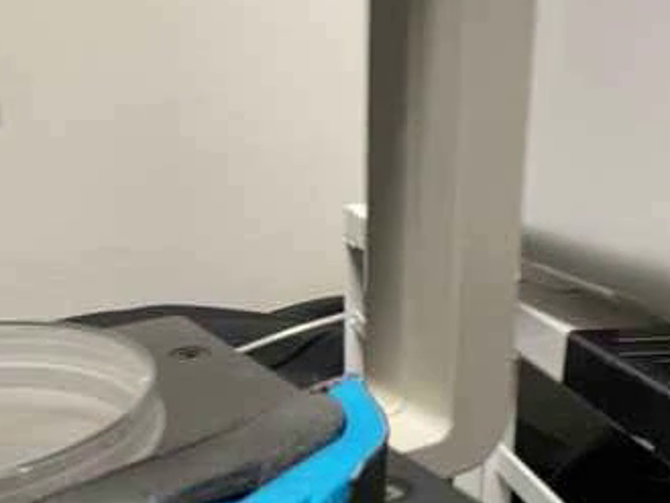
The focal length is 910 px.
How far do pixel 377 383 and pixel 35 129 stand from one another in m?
0.689

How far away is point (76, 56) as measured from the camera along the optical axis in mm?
848

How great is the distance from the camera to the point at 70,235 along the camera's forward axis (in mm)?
886

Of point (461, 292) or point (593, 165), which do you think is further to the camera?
point (593, 165)

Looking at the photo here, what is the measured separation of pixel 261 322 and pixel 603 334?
1.771 ft

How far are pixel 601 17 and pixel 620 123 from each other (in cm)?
3.7

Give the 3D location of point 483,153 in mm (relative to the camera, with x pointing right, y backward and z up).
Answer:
(33, -213, 22)

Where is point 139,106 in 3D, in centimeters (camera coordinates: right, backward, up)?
(-18.7, -87.5, 13.9)

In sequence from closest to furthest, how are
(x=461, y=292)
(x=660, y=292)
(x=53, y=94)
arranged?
(x=461, y=292), (x=660, y=292), (x=53, y=94)

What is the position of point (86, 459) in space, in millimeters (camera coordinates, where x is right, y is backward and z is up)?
(-45, -161, -38)

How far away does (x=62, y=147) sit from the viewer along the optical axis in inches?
33.98

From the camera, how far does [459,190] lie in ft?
0.701

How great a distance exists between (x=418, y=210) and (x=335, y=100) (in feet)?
2.353

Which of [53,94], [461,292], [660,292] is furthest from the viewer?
[53,94]

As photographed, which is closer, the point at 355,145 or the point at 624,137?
the point at 624,137

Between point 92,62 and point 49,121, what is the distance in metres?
0.068

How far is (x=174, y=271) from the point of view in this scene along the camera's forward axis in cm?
92.5

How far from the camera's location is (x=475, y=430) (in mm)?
231

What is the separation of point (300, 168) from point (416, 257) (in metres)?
0.714

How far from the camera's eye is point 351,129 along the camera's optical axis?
3.091 ft

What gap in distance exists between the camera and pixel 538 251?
36.7 centimetres

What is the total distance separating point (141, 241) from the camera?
90.8cm

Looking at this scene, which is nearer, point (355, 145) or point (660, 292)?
point (660, 292)
